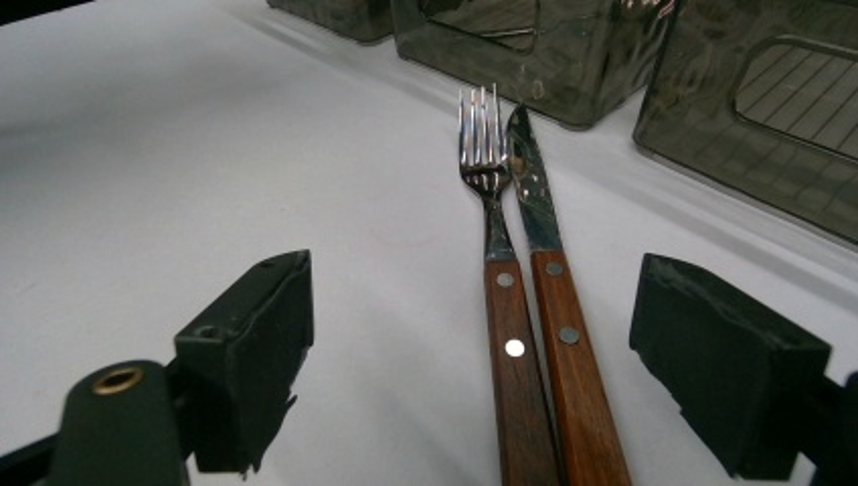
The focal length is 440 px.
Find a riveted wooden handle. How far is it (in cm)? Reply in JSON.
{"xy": [525, 440], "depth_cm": 11.7}
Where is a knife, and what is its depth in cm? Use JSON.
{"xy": [591, 450], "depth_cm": 11.4}
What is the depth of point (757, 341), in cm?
6.4
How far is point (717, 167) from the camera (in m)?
0.184
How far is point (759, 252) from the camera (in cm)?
16.4
